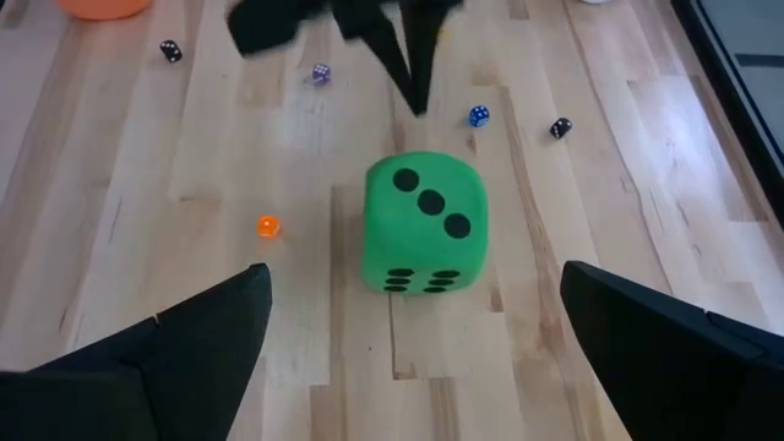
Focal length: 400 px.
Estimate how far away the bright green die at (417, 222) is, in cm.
24.6
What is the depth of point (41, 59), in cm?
36.1
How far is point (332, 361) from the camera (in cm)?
27.8
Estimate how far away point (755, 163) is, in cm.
37.9
